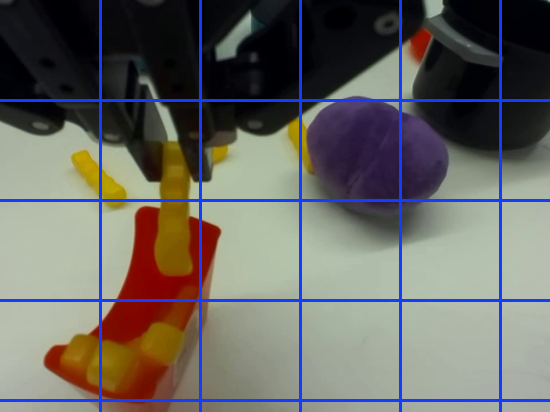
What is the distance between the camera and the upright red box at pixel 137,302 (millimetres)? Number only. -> 173
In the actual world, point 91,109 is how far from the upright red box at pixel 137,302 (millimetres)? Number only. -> 93
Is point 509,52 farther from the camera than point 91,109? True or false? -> true
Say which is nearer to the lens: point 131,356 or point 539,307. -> point 131,356
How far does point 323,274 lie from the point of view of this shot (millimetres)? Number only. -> 247
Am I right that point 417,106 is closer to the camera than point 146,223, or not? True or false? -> false
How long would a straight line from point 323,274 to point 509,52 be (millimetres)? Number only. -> 184
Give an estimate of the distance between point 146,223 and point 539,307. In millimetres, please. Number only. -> 218
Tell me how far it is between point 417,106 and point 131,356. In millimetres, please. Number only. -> 319
